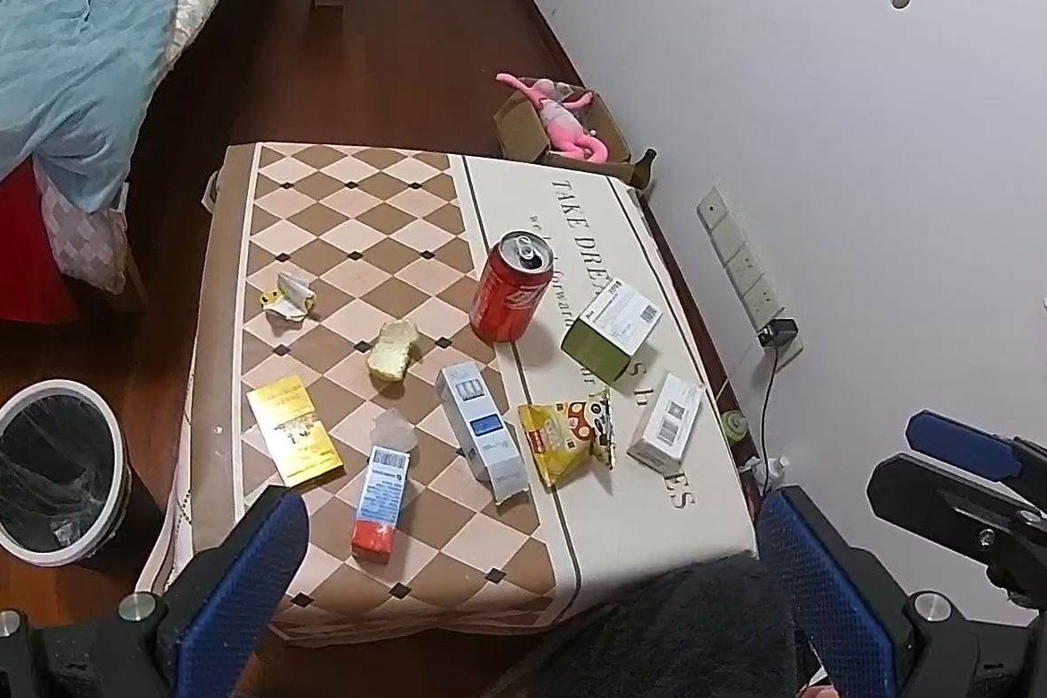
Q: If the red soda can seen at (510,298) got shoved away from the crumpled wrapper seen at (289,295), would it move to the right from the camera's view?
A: yes
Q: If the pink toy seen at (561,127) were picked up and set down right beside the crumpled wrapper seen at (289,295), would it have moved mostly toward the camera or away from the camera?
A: toward the camera
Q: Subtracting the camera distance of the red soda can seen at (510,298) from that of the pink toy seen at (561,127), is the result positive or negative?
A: positive
